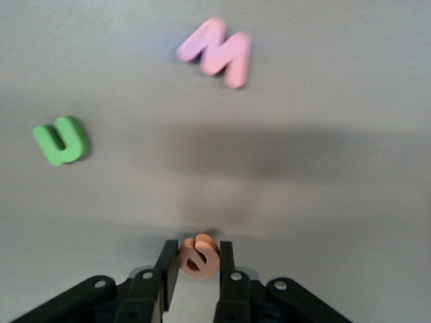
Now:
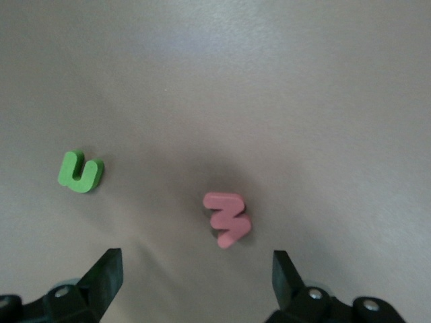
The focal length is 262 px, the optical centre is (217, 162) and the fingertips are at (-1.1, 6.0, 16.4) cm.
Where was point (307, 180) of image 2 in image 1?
out of view
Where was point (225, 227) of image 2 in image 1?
[224, 61]
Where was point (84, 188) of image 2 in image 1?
[78, 149]
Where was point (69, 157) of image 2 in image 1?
[39, 134]
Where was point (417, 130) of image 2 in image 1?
out of view
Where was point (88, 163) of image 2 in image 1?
[59, 124]
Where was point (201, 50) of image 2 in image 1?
out of view
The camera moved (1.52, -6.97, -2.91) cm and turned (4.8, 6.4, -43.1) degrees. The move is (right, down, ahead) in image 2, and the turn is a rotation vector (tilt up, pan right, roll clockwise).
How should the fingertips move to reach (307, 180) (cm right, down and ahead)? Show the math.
Match in image 1: out of view, so can't triangulate
Estimated depth ≈ 16.3 cm
Right of the camera = (x - centre x) · depth / focal length = (307 - 217) · 16.3 / 262 = 5.6 cm
Down from the camera = (y - centre y) · depth / focal length = (180 - 162) · 16.3 / 262 = 1.1 cm
From the fingertips = (right, down, depth) - fingertips = (5.6, 1.1, 16.3) - (-1.1, 6.0, 16.4) = (6.7, -4.9, -0.1) cm
Is that point where the fingertips would close? no
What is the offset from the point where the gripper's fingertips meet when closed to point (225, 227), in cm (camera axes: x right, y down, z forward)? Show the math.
Match in image 1: (224, 61)
Lens distortion: small
Corrected for the turn = (224, 61) rotated by (-4.8, -6.4, 43.1) degrees = (255, 105)
Shift in y = 105 - 227 = -122 px
Pixels from centre = 105 - 162 = -57 px
Depth = (focal length · move down - pixels from centre · move ahead) / shift = (262 · (-6.97) - (-57) · (-2.91)) / (-122) = (-1826.14 - 165.87) / (-122) = -1992.01 / (-122) = 16.3 cm
Right of the camera = (x - centre x) · depth / focal length = (225 - 217) · 16.3 / 262 = 0.5 cm
Down from the camera = (y - centre y) · depth / focal length = (227 - 162) · 16.3 / 262 = 4.0 cm
From the fingertips = (right, down, depth) - fingertips = (0.5, 4.0, 16.3) - (-1.1, 6.0, 16.4) = (1.6, -2.0, -0.1) cm
Is that point where the fingertips would close? no
